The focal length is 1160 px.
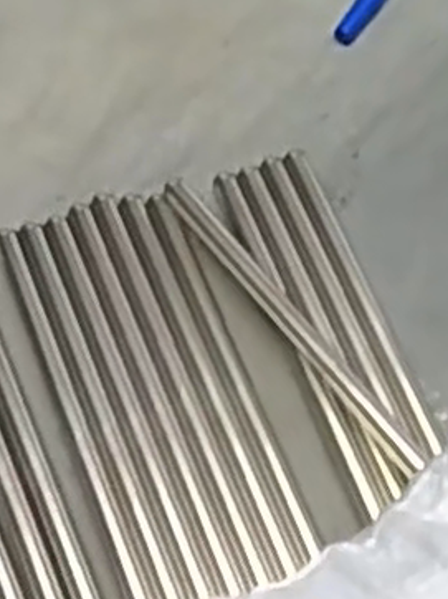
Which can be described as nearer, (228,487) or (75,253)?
(228,487)

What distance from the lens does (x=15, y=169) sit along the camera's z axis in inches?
15.11

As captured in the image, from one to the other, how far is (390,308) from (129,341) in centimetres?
7.9

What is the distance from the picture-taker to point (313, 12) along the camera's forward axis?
413mm

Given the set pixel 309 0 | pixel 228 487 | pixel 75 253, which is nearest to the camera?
pixel 228 487

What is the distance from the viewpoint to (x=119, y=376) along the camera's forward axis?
34.2 cm

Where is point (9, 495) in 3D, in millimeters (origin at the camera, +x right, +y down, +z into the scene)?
(-59, 54, 323)

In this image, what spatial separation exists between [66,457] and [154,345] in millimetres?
43

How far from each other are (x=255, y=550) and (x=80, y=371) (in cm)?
7.6

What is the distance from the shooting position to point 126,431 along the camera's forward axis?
33.2cm

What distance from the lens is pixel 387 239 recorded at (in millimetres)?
364

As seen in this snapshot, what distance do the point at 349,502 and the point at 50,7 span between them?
8.21 inches

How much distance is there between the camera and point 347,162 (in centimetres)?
38.0

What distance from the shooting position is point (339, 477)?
324 millimetres

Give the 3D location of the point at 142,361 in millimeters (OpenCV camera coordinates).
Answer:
(-24, 18, 344)

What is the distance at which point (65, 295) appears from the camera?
358mm

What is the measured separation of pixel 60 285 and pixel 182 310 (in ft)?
0.124

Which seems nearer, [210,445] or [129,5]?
[210,445]

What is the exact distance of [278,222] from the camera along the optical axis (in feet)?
1.204

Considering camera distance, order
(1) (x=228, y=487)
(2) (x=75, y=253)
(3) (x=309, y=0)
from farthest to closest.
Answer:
(3) (x=309, y=0) > (2) (x=75, y=253) > (1) (x=228, y=487)

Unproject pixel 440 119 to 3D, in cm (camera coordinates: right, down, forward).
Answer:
(7.2, -5.9, 38.9)

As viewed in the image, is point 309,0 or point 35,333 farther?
point 309,0

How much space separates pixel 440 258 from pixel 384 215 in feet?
0.075
